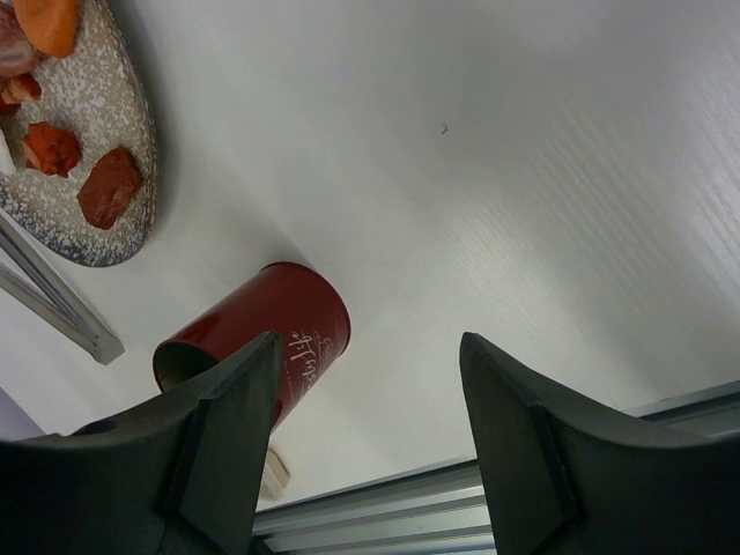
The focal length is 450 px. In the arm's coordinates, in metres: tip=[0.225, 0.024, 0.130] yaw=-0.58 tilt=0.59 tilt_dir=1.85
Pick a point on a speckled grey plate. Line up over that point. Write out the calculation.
Speckled grey plate: pixel (94, 98)
Going straight down, the gripper lands at: (474, 222)
Gap right in the picture ≈ -0.274 m
Gap up in the picture ≈ 0.054 m
Picture right, in the arm's axes = (cos(yaw), sin(yaw)) = (cos(-0.58), sin(-0.58)) = (0.836, -0.548)
Picture up, in the arm's axes = (-sin(yaw), cos(yaw)) = (0.548, 0.836)
Move = gap right · picture right + gap up · picture up = -0.274 · (0.836, -0.548) + 0.054 · (0.548, 0.836) = (-0.199, 0.195) m
New position = tip + move = (0.225, 0.024) + (-0.199, 0.195) = (0.026, 0.219) m
Distance to move = √((-0.199)² + 0.195²) = 0.279 m
Lined up already (within 0.02 m)? 0.279 ≥ 0.02, so no
